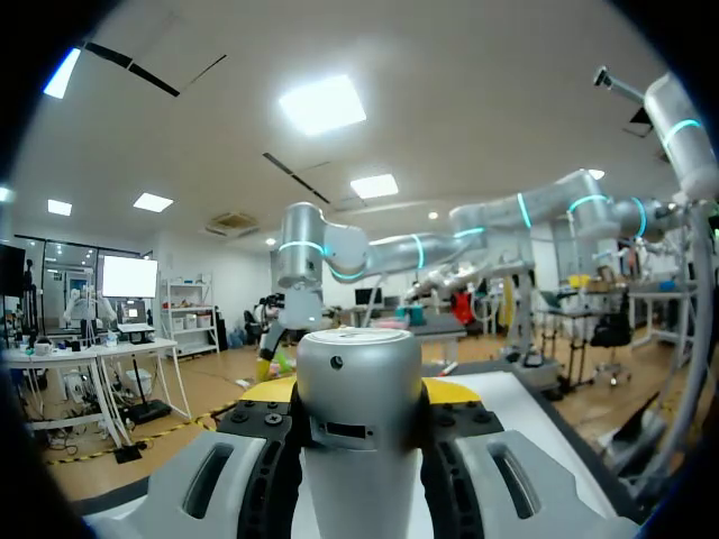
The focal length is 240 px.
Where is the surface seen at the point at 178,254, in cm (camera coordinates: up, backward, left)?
(48.3, -378.0, 384.9)

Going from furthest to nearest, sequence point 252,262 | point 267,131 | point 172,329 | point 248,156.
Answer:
point 252,262 > point 172,329 > point 248,156 > point 267,131

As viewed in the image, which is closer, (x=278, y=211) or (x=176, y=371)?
(x=176, y=371)

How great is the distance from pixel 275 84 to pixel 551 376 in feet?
10.816

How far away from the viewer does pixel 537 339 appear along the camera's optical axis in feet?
9.147

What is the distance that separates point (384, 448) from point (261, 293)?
20.568 ft

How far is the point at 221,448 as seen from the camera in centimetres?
5.3

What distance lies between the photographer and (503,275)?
1834 mm

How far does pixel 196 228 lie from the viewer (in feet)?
12.812

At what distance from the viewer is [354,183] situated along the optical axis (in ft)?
10.478

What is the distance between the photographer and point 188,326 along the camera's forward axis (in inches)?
141.16

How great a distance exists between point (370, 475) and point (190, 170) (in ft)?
10.636

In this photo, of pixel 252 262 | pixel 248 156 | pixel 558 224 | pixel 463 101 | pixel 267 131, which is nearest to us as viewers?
pixel 463 101

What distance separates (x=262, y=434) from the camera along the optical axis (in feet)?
0.208

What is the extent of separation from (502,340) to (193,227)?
6234mm

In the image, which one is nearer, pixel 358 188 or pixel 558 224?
pixel 358 188

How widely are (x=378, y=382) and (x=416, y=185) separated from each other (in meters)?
3.728

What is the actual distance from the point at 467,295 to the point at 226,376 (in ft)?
14.387

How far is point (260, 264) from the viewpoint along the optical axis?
579.7cm

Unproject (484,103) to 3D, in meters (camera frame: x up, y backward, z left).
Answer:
(1.630, -1.574, -1.119)

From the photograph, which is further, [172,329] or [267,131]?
[172,329]

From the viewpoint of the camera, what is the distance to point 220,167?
225.5 cm

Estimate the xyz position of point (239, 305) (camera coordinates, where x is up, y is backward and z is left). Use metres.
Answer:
(-0.676, -5.117, 2.993)
